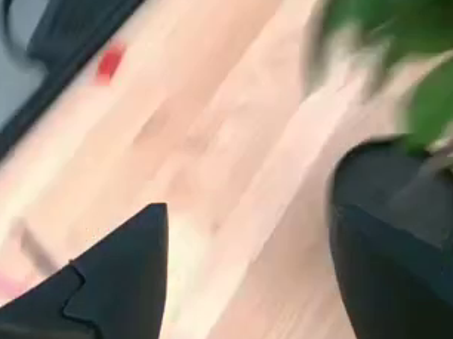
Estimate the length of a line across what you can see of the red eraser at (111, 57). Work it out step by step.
Real size ≈ 5.8 cm
Edges: (99, 82), (119, 43)
Size in pixels = sqrt((119 - 99)^2 + (82 - 43)^2) = 44 px
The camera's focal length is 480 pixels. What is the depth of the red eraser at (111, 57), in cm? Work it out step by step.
Depth = focal length * real size / size in pixels = 480 * 5.8 / 44 = 63.3 cm
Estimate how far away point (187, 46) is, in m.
0.614
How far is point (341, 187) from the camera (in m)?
0.434
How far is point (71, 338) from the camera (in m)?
0.052
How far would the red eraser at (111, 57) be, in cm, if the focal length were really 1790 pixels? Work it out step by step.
Depth = focal length * real size / size in pixels = 1790 * 5.8 / 44 = 236.0 cm
